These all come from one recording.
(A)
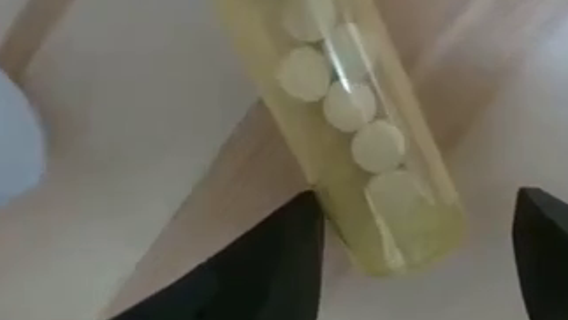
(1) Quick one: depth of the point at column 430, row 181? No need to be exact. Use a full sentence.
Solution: From the lens, the point at column 430, row 181 is about 9 cm away.
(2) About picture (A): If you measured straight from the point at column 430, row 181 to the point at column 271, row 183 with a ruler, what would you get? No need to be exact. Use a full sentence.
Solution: Taking depth into account, the point at column 430, row 181 and the point at column 271, row 183 are 3 cm apart.
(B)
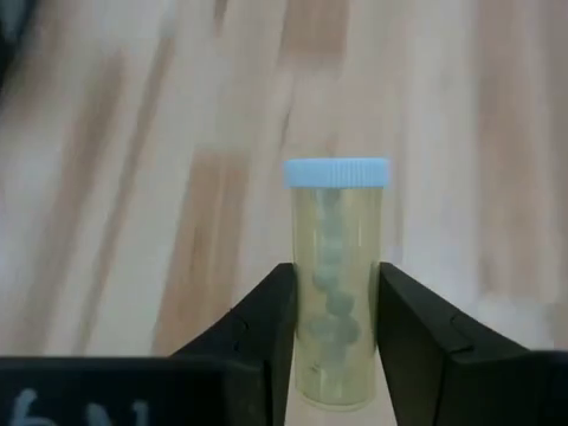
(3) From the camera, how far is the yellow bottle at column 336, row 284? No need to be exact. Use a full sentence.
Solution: The z-distance from the camera to the yellow bottle at column 336, row 284 is 9 cm.
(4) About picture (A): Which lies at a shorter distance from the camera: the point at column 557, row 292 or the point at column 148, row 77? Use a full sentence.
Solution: Out of the point at column 557, row 292 and the point at column 148, row 77, closest to the camera is the point at column 557, row 292.
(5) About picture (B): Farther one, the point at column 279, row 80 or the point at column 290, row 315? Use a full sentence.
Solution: Comparing the point at column 290, row 315 and the point at column 279, row 80, the more distant object is the point at column 279, row 80.
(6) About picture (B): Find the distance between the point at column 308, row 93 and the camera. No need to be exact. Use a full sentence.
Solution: The distance from the camera to the point at column 308, row 93 is 26 cm.
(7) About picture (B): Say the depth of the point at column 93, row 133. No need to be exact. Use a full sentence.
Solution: The distance from the camera to the point at column 93, row 133 is 26 cm.
